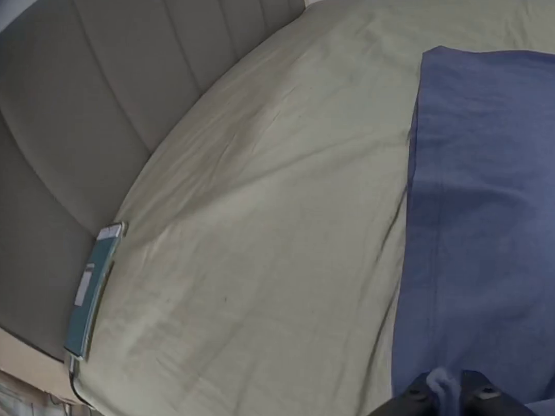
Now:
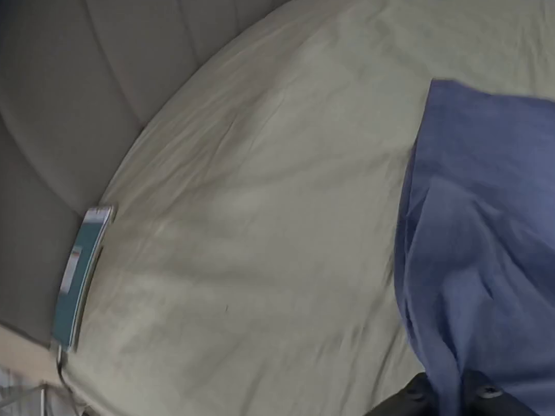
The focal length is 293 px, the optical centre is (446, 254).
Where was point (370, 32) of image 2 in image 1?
[359, 42]
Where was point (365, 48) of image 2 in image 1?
[355, 56]
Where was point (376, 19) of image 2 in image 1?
[364, 31]
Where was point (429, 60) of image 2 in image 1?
[417, 58]
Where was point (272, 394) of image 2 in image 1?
[267, 380]
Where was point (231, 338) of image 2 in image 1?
[229, 327]
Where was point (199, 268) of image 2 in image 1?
[201, 265]
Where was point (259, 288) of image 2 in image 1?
[257, 276]
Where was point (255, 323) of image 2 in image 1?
[253, 310]
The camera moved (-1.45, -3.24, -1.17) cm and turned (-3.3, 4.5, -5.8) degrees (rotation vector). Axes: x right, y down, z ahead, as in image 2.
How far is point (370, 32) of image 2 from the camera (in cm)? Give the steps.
In image 1: (359, 42)
Lens distortion: too large to triangulate
Depth ≈ 36.6 cm
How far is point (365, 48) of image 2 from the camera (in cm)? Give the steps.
In image 1: (355, 56)
Lens distortion: too large to triangulate
Depth ≈ 33.6 cm
